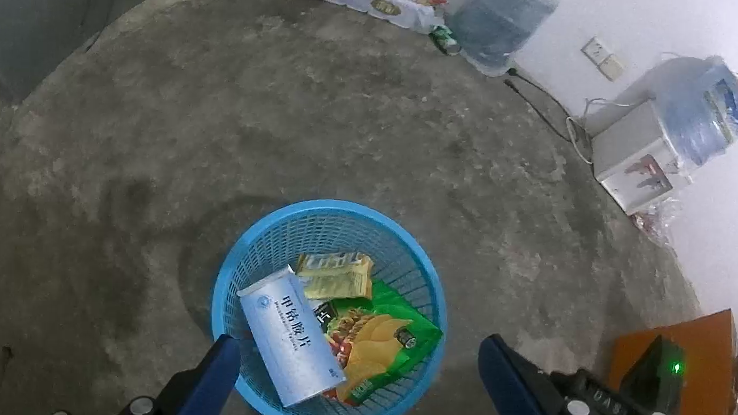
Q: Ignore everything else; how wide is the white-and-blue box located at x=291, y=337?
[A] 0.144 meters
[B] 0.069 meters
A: B
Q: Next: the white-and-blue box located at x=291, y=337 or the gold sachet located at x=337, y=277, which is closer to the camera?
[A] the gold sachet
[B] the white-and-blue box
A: B
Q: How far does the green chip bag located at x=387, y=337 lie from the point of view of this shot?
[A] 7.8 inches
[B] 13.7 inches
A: B
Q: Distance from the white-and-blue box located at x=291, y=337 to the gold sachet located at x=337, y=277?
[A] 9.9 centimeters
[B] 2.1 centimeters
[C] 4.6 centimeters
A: A
